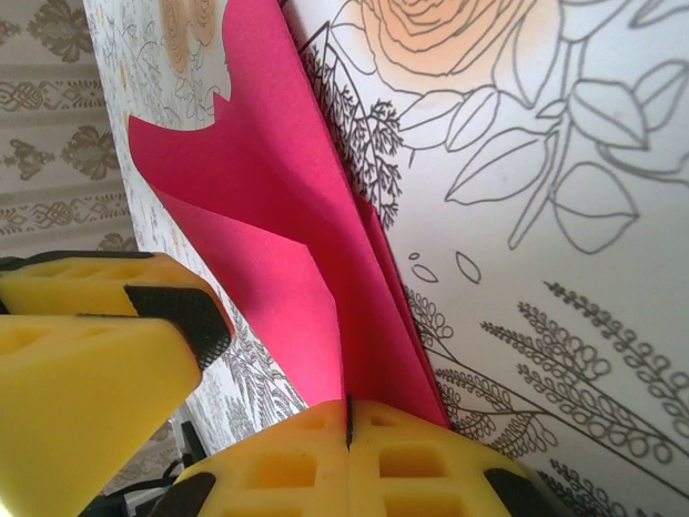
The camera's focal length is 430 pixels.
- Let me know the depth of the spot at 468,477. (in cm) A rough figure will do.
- The camera is 6 cm from the spot at 468,477.
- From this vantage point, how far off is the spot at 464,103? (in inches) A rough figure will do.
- 2 in from the camera.
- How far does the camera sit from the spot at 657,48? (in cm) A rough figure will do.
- Around 4 cm.
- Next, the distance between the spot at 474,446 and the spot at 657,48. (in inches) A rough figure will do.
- Roughly 2 in in a straight line.
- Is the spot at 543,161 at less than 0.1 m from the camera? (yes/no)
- Yes
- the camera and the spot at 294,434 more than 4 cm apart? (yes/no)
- Yes
